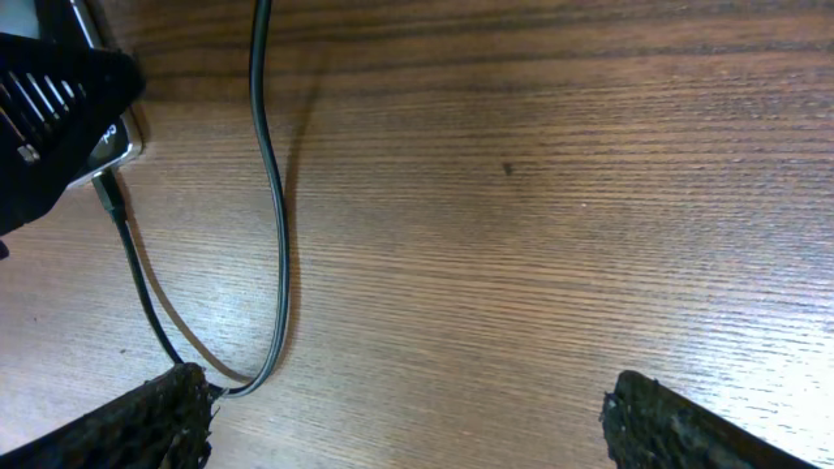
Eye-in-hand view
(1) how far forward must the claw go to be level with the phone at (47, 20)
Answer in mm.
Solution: 147 mm from the fingertips.
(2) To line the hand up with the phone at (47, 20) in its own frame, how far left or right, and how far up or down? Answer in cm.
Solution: Move 17.2 cm to the left and 8.0 cm up.
